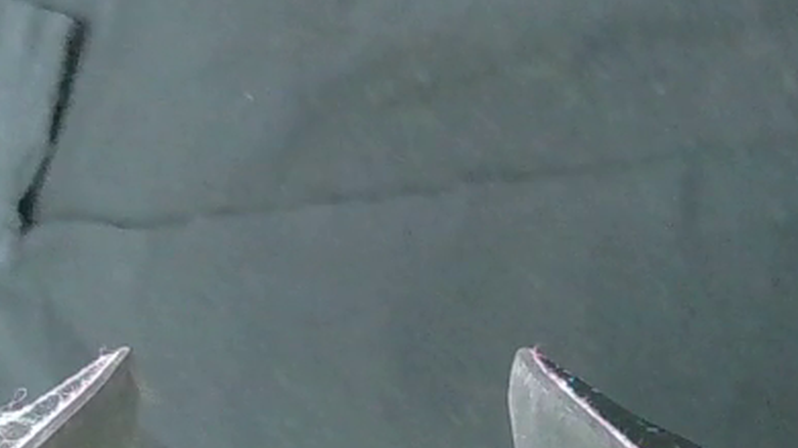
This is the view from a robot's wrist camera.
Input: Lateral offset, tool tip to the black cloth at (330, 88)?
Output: Right by 0.2cm
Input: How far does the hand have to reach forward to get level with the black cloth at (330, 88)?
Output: 15.1cm
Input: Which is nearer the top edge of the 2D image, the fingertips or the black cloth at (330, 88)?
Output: The black cloth at (330, 88)
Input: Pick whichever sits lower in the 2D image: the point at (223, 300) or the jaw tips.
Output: The jaw tips
